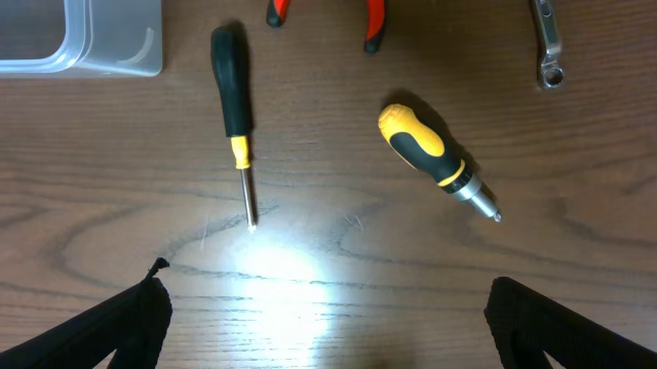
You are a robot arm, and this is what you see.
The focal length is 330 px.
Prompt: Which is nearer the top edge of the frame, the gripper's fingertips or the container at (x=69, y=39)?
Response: The container at (x=69, y=39)

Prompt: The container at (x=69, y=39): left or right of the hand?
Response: Left

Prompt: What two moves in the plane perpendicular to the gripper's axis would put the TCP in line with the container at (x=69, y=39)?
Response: 120 millimeters left / 68 millimeters up

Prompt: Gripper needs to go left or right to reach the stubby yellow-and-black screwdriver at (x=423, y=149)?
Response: Right

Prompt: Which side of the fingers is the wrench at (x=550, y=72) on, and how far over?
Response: 157 millimeters right

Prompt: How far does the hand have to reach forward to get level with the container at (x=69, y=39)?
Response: 94 millimeters

